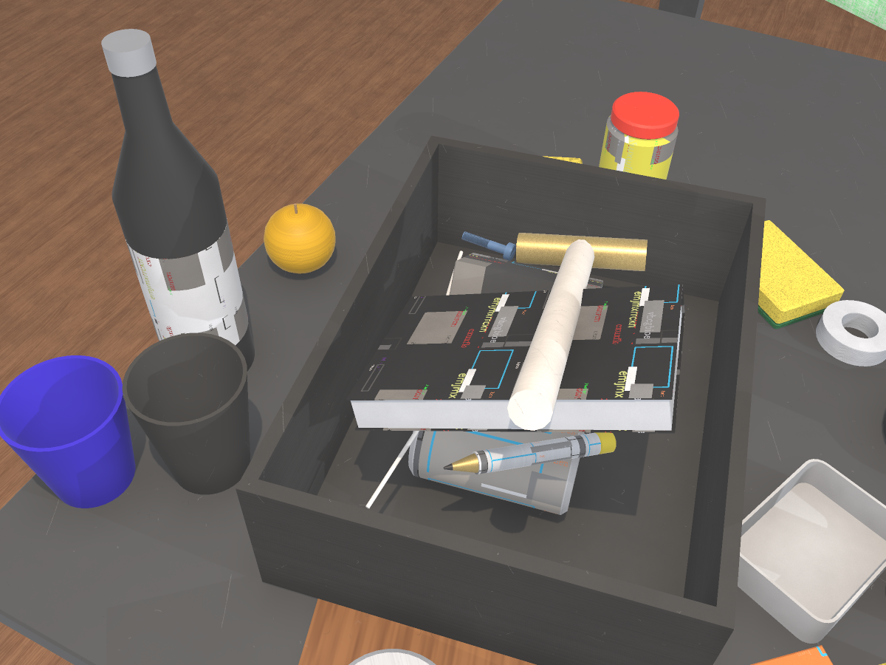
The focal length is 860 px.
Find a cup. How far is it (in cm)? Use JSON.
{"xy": [66, 417], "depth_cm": 66.6}
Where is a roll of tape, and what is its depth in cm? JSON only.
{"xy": [848, 342], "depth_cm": 76.2}
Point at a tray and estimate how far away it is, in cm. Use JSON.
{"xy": [812, 550], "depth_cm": 63.8}
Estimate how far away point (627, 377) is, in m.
0.527
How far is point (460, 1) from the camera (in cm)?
286.3
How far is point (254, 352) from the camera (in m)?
0.764
